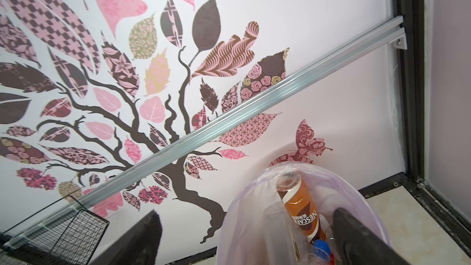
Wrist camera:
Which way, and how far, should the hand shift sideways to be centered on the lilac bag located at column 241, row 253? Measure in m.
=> left: 0.005
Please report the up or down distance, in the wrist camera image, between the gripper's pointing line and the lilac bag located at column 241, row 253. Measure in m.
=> down: 0.290
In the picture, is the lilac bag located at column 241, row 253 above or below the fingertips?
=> below
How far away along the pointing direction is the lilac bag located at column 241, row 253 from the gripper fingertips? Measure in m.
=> 0.135
